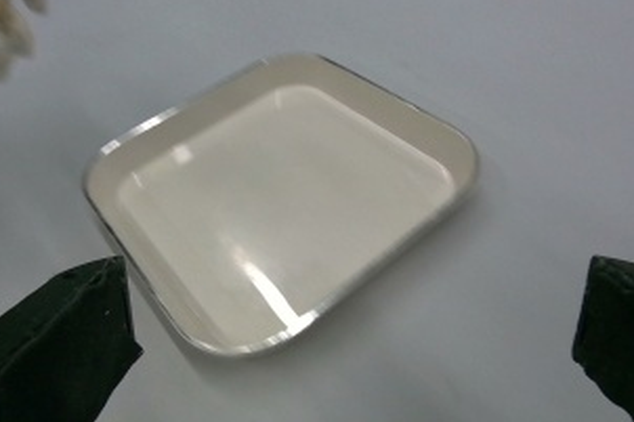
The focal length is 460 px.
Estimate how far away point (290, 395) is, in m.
0.164
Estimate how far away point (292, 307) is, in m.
0.183
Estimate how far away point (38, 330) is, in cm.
6.4
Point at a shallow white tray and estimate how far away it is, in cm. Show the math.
Location: (269, 190)
Edge pixels: (144, 278), (406, 103)
Apparent span = sqrt((406 - 144)**2 + (278 - 103)**2) = 315 px
Physical span ~ 15.0 cm
Depth = focal length * physical span / apparent span = 460 * 15.0 / 315 = 21.9 cm
